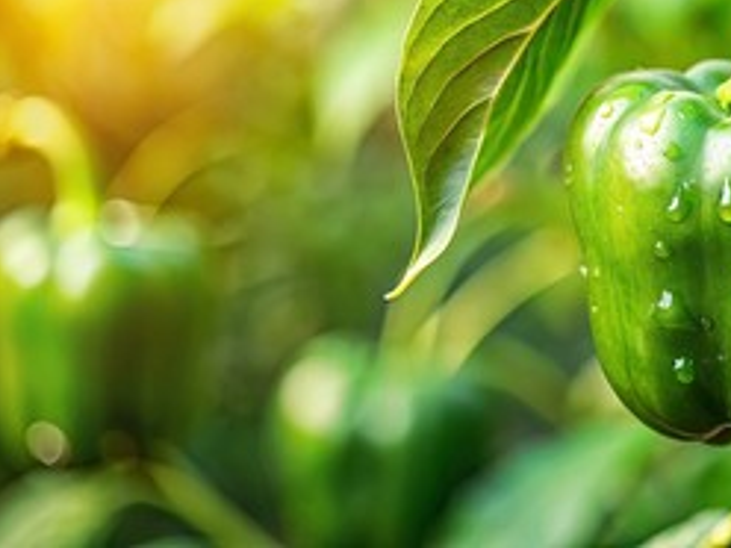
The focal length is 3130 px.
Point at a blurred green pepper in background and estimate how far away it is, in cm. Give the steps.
Position in the image: (84, 307)
Edges: (45, 101), (113, 455)
Apparent size = √((113 - 45)² + (455 - 101)²) = 360 px
Actual size ≈ 13.1 cm
Depth = focal length × actual size / apparent size = 3130 × 13.1 / 360 = 113.9 cm
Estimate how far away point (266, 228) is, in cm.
157.7
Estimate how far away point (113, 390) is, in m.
1.14
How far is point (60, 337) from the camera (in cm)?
111.9
